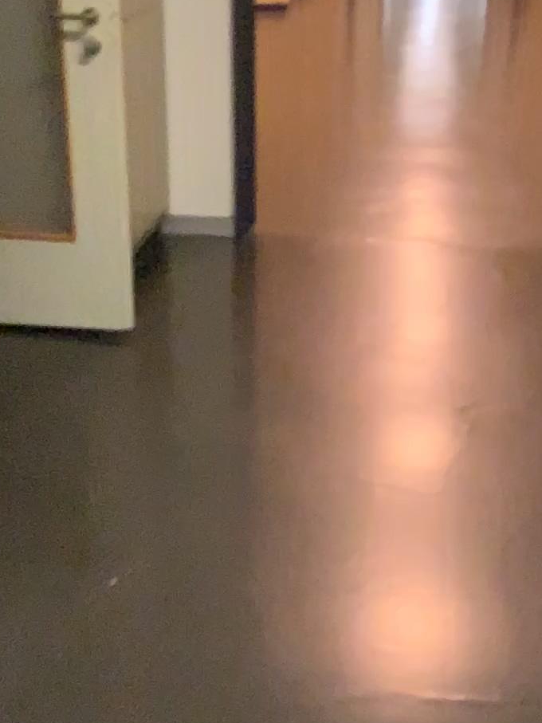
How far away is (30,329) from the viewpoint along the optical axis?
4150 millimetres

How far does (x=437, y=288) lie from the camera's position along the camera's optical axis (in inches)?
181

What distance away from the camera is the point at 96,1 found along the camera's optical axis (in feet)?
12.5

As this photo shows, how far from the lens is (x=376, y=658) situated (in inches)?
96.6

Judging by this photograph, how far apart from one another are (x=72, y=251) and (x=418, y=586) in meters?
1.86

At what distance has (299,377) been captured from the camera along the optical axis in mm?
3821

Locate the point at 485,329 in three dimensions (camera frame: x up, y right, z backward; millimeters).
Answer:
(108, 726, -4211)

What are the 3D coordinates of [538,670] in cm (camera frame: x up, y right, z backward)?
(-60, 52, -240)

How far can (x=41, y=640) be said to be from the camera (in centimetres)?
251

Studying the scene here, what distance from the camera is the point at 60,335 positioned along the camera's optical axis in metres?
4.12

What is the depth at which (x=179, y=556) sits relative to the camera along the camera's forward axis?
2.83 m

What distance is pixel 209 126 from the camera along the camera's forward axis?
4.97m

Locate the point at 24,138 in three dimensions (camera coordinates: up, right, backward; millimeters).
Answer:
(715, -786, -4096)
